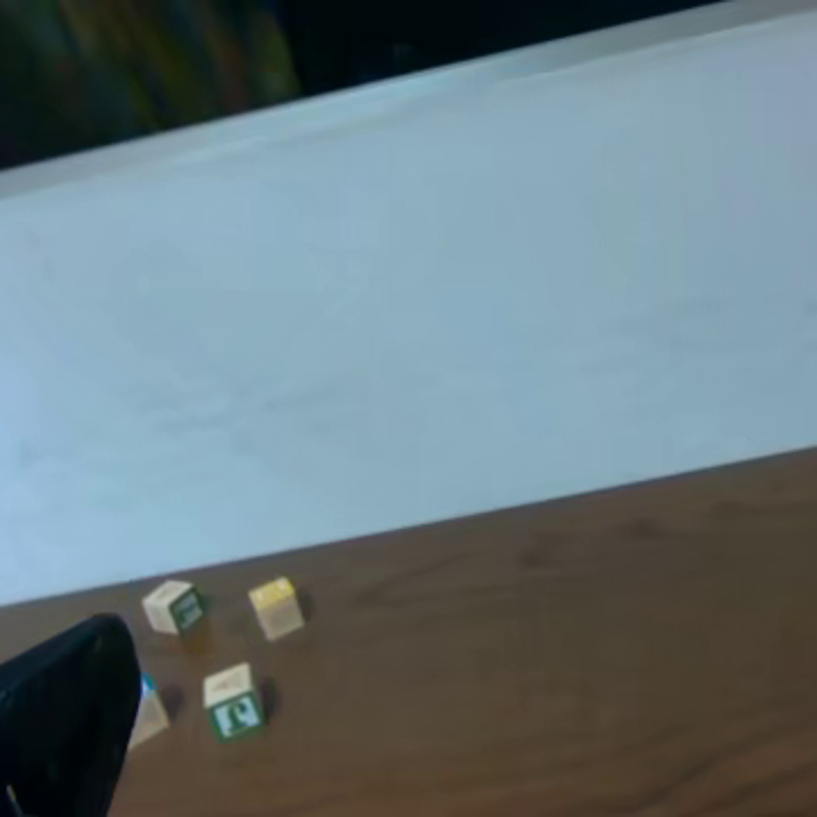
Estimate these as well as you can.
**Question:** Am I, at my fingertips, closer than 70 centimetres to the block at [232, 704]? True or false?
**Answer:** true

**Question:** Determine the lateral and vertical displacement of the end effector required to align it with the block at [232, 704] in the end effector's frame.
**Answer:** left 16.1 centimetres and down 29.1 centimetres

